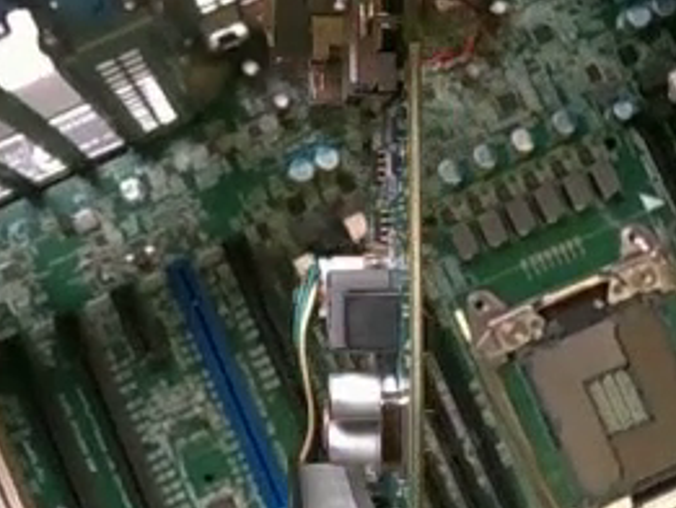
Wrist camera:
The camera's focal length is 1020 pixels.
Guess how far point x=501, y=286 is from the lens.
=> approx. 34.6 cm
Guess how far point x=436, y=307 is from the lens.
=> approx. 34.5 cm
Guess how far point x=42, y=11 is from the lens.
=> approx. 23.8 cm
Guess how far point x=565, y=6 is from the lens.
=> approx. 35.5 cm
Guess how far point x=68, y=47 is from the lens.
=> approx. 23.9 cm
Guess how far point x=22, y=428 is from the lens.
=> approx. 33.8 cm
